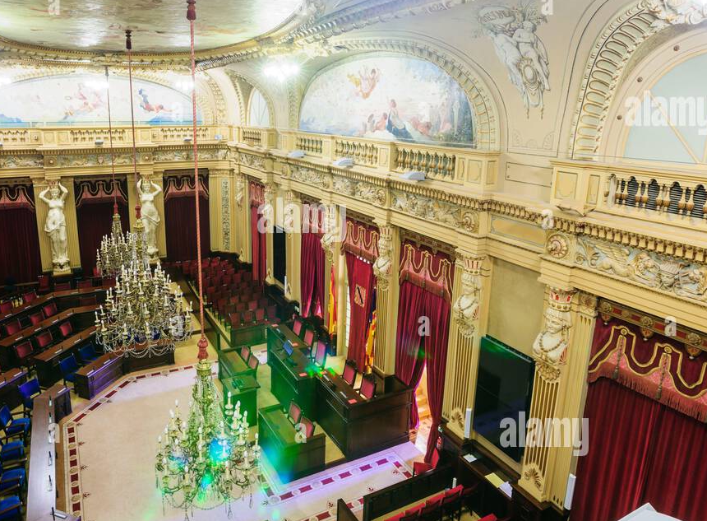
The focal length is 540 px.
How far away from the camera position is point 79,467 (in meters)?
8.70

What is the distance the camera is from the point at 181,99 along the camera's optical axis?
1666cm

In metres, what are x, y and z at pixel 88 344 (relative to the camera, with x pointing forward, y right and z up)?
(11.75, -6.02, -1.90)

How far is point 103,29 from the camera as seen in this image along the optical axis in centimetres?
845

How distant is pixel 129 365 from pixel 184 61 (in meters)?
6.95

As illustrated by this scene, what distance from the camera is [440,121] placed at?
341 inches

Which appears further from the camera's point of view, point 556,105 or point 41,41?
point 41,41

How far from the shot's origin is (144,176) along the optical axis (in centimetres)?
1606

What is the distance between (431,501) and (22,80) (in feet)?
49.0

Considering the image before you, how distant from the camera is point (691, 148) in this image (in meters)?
5.46

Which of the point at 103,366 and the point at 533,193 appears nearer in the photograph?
the point at 533,193

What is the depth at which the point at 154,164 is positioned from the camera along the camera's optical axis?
1626 cm

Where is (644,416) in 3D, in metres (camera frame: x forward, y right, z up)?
(6.08, 3.06, -1.65)

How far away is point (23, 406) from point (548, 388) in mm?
9458

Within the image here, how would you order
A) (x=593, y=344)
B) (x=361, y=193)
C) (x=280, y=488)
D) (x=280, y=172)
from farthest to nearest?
(x=280, y=172), (x=361, y=193), (x=280, y=488), (x=593, y=344)

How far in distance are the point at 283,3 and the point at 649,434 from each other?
6.66 meters

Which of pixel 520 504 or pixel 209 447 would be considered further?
pixel 520 504

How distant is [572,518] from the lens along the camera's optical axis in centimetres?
695

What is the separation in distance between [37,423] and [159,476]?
244cm

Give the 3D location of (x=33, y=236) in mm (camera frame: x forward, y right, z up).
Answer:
(14994, -9367, 698)

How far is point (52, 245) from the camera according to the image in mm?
15138

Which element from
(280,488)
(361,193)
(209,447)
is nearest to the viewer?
(209,447)

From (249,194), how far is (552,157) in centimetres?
1126
